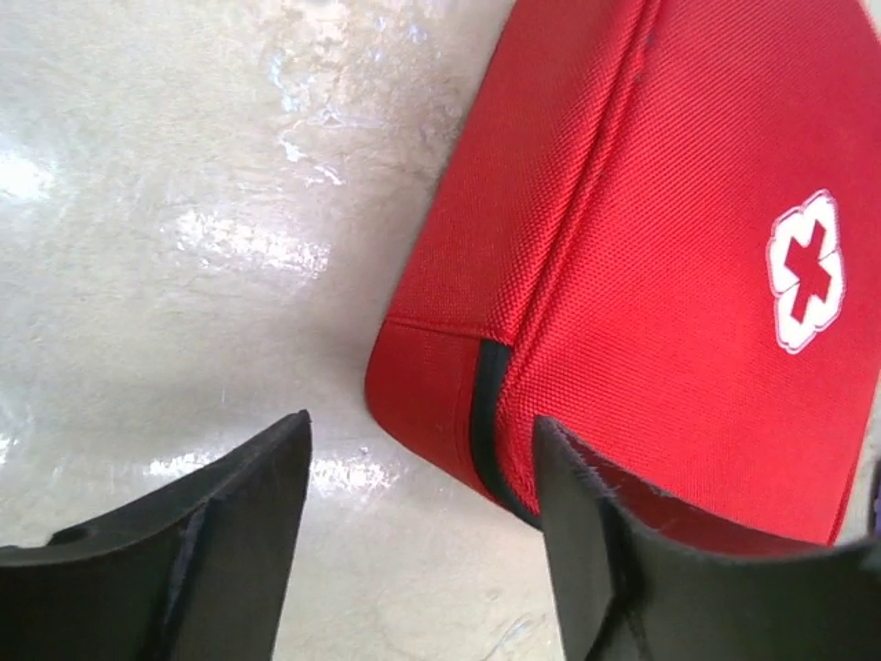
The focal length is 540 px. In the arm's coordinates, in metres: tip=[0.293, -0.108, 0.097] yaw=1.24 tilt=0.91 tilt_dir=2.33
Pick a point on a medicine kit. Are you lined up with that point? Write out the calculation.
Medicine kit: pixel (661, 248)
Spot straight below the gripper: (322, 381)
Offset right in the image: about 0.078 m
Offset up in the image: about 0.051 m
Image right, in the arm's axes = (cos(yaw), sin(yaw)) = (cos(1.24), sin(1.24)) = (0.325, 0.946)
Image up, in the arm's axes = (-sin(yaw), cos(yaw)) = (-0.946, 0.325)
Move = offset right * image right + offset up * image up = 0.078 * (0.325, 0.946) + 0.051 * (-0.946, 0.325) = (-0.023, 0.090) m
New position = tip + move = (0.293, -0.108) + (-0.023, 0.090) = (0.270, -0.018) m
Length of the move = sqrt((-0.023)^2 + 0.090^2) = 0.093 m
Lined up (within 0.02 m)? 0.093 >= 0.02, so no
